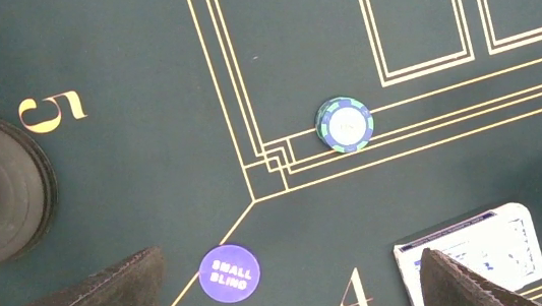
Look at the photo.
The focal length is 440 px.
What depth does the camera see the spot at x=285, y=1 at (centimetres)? 33.4 centimetres
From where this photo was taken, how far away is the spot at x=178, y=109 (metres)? 0.338 metres
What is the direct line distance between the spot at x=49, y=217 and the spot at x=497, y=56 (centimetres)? 36.7 centimetres
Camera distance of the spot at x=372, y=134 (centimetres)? 34.1 centimetres
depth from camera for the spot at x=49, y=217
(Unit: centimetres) 33.5 centimetres
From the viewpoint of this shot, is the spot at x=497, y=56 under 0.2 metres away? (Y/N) N
